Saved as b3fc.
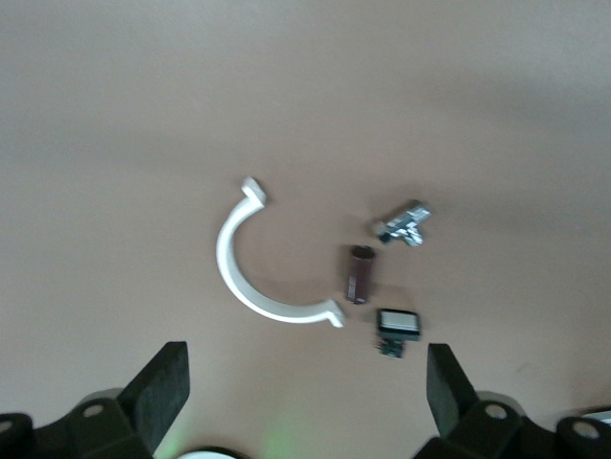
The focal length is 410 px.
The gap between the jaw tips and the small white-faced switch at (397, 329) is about 0.321 m.
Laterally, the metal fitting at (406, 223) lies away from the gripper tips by 0.086 m to the right.
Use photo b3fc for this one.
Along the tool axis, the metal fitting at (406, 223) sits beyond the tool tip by 0.262 m.
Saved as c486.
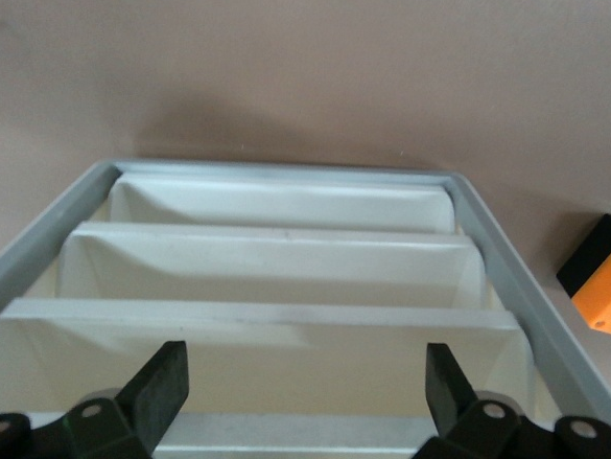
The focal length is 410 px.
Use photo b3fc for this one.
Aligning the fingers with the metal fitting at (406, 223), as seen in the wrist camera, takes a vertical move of 0.028 m up.
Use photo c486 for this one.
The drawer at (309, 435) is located 0.025 m from the end effector's fingertips.
